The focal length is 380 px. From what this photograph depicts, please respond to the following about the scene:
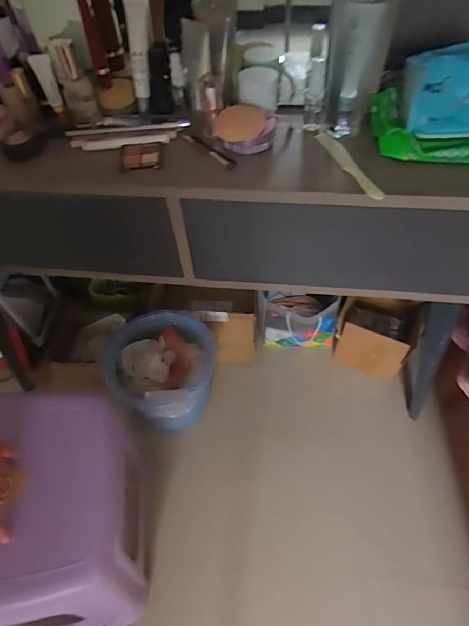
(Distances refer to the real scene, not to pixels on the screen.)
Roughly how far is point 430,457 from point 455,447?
66mm

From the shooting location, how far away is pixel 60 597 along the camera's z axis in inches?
19.24

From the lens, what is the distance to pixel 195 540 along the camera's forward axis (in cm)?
91.4

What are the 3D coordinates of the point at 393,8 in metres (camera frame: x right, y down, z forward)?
(0.188, -0.359, 0.453)

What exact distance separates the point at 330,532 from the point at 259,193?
0.826 m

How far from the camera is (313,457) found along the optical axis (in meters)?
1.009

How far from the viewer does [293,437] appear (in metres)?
1.035

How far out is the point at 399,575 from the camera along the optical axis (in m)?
0.853

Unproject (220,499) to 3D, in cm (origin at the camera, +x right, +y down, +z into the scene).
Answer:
(-3.6, 46.5, 95.7)

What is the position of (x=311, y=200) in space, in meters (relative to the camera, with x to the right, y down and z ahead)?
(0.100, -0.146, 0.496)

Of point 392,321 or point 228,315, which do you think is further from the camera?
point 392,321

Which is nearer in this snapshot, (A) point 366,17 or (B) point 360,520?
(A) point 366,17

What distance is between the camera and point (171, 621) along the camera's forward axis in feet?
2.817

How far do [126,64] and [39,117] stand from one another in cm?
16.4

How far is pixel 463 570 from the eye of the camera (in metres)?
0.828

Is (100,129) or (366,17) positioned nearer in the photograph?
(366,17)

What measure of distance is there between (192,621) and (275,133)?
39.87 inches

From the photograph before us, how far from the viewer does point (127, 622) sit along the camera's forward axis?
81.6 cm

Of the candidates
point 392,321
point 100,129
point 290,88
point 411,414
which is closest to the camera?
point 100,129

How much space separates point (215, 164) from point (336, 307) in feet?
2.148

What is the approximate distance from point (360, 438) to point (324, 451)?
101mm

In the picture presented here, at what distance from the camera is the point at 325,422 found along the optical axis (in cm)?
104.6

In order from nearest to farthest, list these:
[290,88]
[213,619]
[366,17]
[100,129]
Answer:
[366,17], [100,129], [290,88], [213,619]
